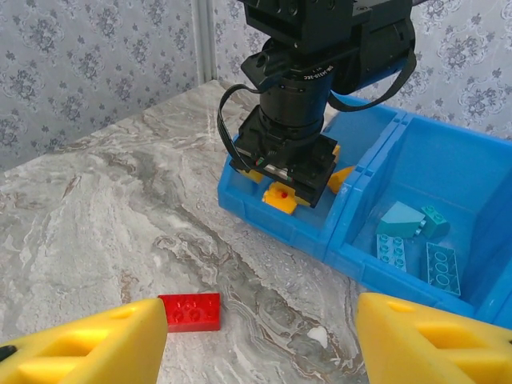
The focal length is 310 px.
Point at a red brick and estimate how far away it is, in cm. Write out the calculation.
Pixel: (190, 312)
Edges: (189, 294), (191, 331)
Size in pixels = √((191 − 189)² + (331 − 294)²) = 37 px
Real size ≈ 3.6 cm
Distance = focal length × real size ÷ size in pixels = 310 × 3.6 ÷ 37 = 30.2 cm
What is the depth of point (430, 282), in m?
0.339
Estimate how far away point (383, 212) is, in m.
0.438
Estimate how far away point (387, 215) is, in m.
0.388
